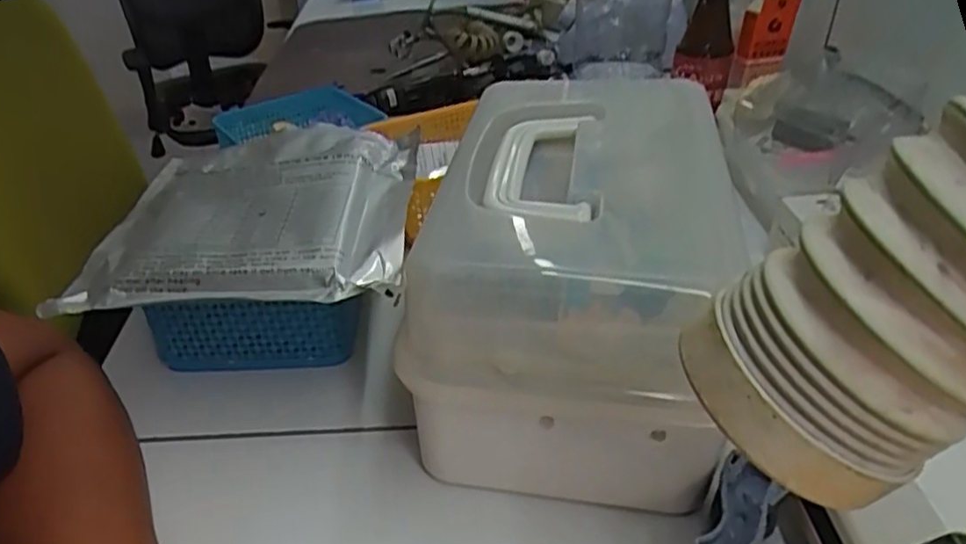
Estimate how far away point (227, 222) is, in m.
0.43
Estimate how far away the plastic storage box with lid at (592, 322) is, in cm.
37.1
